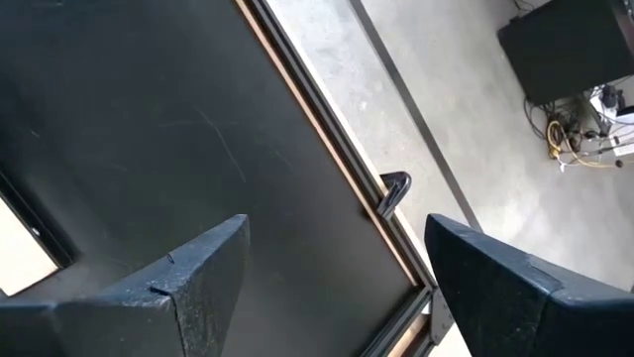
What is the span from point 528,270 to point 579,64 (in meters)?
2.589

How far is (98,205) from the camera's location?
0.312 m

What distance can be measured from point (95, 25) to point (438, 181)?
172.5 cm

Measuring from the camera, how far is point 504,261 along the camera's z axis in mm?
73

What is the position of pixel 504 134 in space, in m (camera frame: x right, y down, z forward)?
(1.264, -0.287, 2.159)

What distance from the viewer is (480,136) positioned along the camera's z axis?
80.14 inches

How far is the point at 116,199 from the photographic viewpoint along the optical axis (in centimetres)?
32.0

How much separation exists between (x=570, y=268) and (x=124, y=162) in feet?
9.629

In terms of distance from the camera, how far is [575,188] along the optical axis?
8.205ft

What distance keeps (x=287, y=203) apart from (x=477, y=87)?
2100 millimetres

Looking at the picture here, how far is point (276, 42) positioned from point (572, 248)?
9.333 ft

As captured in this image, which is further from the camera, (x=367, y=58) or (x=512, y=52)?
(x=512, y=52)

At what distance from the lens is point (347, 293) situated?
16.95 inches

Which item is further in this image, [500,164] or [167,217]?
[500,164]

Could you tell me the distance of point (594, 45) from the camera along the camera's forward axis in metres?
1.884

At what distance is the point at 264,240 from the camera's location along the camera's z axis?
0.386 metres

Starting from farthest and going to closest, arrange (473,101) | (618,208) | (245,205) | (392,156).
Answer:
(618,208)
(473,101)
(392,156)
(245,205)

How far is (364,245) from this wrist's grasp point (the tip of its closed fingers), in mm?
359

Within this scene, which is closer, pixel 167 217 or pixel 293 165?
pixel 167 217

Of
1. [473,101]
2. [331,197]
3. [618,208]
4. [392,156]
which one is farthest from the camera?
[618,208]

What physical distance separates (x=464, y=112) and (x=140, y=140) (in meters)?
2.014

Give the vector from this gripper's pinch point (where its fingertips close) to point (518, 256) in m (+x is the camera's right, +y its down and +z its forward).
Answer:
(0.037, 0.000, -0.034)

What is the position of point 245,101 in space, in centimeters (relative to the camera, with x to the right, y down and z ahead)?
(-8.9, -9.4, 40.2)

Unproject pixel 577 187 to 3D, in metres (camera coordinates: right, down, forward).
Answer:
(2.045, 0.084, 2.511)

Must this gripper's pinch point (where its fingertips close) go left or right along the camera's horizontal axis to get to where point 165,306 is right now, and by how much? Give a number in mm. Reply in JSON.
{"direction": "left", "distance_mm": 37}

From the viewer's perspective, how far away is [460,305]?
8.8cm

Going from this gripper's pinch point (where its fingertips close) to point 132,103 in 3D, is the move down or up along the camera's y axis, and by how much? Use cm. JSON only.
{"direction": "up", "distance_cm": 9.6}
